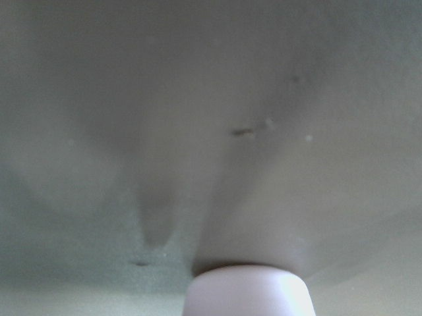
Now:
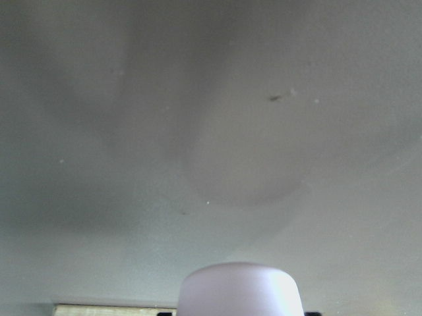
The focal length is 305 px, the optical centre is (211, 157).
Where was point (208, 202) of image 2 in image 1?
[167, 253]
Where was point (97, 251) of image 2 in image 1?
[44, 293]
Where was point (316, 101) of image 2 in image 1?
[309, 137]
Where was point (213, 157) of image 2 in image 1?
[162, 205]
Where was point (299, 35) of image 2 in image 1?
[274, 31]
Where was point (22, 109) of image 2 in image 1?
out of view
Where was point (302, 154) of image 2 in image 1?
[289, 204]
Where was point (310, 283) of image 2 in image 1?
out of view
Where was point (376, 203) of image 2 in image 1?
[390, 258]
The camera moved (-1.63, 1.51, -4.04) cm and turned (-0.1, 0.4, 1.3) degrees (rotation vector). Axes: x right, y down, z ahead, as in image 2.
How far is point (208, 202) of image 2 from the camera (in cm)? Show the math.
Same point in image 1: (167, 253)
Lens distortion: small
Corrected for the turn = (167, 253) rotated by (0.1, -0.4, -1.3) degrees = (167, 254)
Parallax in y = 254 − 202 = 52 px
Pixels from centre = 254 − 157 = 97 px
Depth = (focal length × move down − pixels from centre × move ahead) ÷ parallax = (305 × 1.51 − 97 × (-4.04)) ÷ 52 = (460.55 − (-391.88)) ÷ 52 = 852.43 ÷ 52 = 16.4 cm
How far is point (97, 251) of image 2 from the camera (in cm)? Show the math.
Same point in image 1: (44, 293)
Lens distortion: small
Corrected for the turn = (44, 293) rotated by (0.1, -0.4, -1.3) degrees = (44, 297)
Parallax in x = 44 − 97 = -53 px
Pixels from centre = 44 − 211 = -167 px
Depth = (focal length × move right − pixels from centre × move ahead) ÷ parallax = (305 × (-1.63) − (-167) × (-4.04)) ÷ (-53) = (-497.15 − 674.68) ÷ (-53) = -1171.83 ÷ (-53) = 22.1 cm
